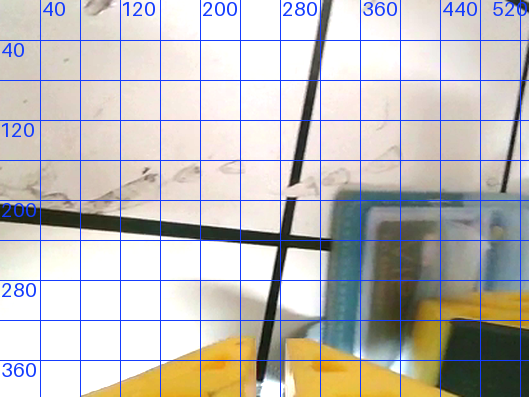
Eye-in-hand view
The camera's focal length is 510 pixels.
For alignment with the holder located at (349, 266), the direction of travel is right.
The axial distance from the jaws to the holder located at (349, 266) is 6.3 centimeters.
